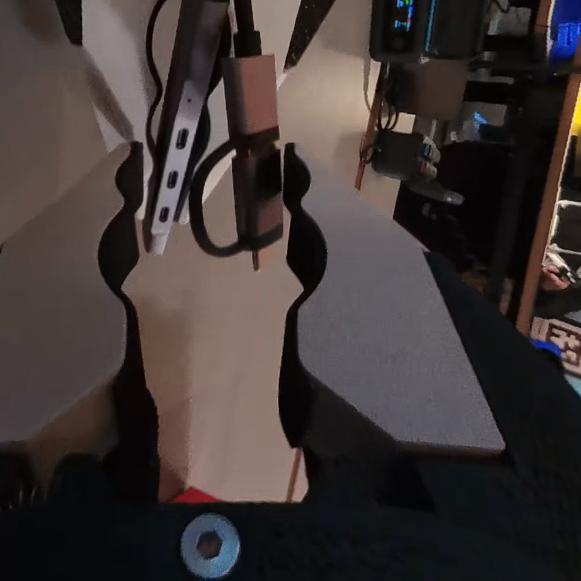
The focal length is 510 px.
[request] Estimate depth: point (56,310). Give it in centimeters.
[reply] 7.9 centimeters
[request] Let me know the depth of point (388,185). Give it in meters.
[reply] 0.650 meters
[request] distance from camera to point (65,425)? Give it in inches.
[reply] 2.6 inches
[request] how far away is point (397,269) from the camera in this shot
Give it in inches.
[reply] 3.7 inches
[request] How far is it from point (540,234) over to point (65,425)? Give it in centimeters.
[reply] 171.7 centimeters
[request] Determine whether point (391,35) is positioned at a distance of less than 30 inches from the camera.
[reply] yes
